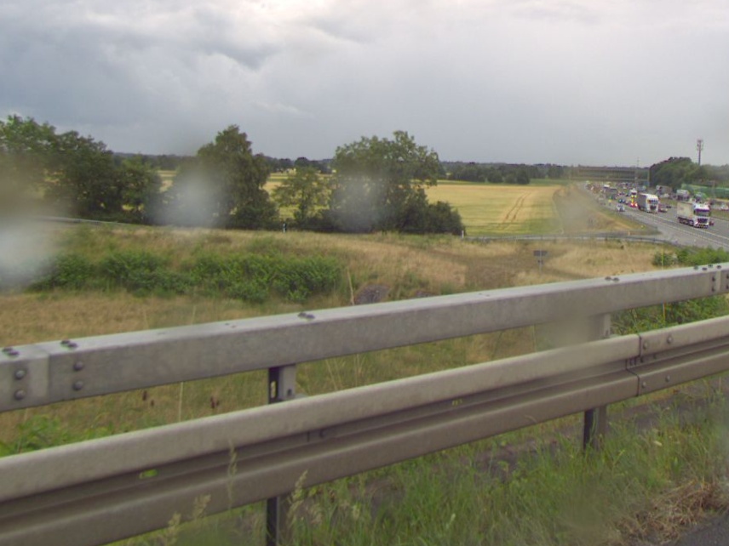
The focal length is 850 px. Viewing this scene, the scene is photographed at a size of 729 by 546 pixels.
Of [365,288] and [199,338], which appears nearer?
[199,338]

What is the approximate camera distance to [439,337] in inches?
2511

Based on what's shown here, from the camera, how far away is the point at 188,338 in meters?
61.6

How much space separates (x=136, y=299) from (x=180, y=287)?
4.54 metres

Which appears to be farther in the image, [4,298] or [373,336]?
[4,298]

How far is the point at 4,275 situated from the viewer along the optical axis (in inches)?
3212

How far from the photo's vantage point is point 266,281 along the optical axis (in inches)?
3144

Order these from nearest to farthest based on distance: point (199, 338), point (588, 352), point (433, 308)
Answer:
point (588, 352) → point (199, 338) → point (433, 308)

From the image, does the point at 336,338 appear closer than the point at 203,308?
Yes

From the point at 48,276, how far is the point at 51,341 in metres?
23.3

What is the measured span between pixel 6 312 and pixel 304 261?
2548 centimetres

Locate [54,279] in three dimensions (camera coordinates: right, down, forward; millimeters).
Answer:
(-29158, 463, 81415)

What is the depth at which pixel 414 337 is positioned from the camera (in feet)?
213

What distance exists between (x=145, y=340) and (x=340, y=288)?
2138cm

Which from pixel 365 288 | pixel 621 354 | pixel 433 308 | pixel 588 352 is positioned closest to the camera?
pixel 621 354

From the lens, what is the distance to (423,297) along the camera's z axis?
7287 cm

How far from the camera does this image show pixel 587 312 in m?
59.8

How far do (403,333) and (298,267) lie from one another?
16.8 m

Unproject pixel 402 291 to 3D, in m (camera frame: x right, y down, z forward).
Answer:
(3.37, 1.50, 73.70)

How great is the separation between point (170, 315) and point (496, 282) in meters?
27.5

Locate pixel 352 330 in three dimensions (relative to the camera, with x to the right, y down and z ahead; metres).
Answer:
(-0.91, 4.19, 65.91)

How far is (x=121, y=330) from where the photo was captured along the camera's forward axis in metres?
63.6

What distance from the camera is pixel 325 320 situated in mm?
68763
